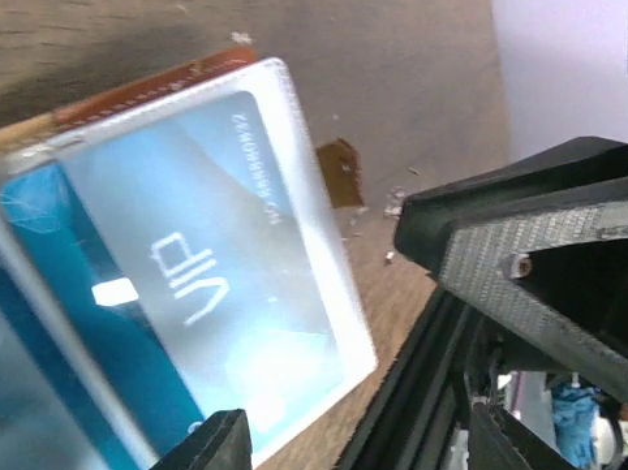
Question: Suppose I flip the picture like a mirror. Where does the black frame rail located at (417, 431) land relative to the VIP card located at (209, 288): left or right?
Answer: Left.

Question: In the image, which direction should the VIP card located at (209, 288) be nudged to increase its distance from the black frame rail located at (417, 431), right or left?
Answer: Left.

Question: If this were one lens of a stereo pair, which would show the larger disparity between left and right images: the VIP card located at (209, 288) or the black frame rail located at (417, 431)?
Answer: The VIP card.

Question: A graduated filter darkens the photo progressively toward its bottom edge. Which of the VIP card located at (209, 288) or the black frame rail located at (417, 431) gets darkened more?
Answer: The black frame rail.

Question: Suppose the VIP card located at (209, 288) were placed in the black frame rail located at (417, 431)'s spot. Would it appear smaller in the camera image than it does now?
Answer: Yes.

